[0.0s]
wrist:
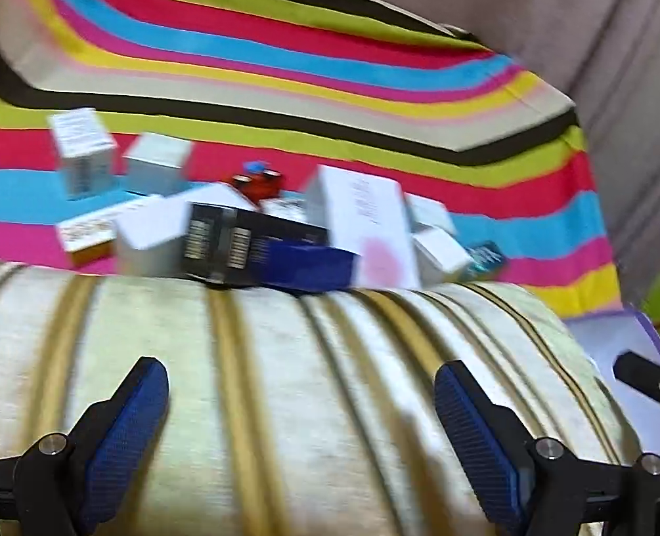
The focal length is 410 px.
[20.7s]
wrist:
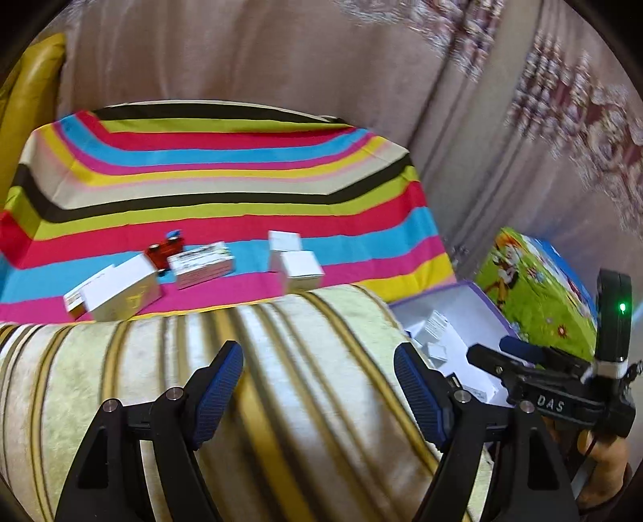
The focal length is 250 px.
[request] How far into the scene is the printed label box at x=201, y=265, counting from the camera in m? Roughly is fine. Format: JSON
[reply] {"value_m": 0.25}
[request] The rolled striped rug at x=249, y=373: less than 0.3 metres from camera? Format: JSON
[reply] {"value": true}
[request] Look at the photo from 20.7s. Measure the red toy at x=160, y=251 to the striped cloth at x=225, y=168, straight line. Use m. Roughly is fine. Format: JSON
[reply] {"value_m": 0.34}
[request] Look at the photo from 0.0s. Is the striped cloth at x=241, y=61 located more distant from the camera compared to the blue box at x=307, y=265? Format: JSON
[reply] {"value": true}
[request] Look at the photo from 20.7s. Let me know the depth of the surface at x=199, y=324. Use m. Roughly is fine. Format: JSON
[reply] {"value_m": 0.17}
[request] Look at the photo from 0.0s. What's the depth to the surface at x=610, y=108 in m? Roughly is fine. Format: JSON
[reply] {"value_m": 0.65}
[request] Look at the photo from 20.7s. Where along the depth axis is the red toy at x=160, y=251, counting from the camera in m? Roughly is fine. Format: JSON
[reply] {"value_m": 0.24}
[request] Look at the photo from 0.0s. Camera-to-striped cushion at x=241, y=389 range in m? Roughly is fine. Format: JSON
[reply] {"value_m": 0.13}
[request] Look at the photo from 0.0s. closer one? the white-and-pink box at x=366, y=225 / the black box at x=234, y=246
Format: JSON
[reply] {"value": "black box"}
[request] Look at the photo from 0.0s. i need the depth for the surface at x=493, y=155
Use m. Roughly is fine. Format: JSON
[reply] {"value_m": 0.54}
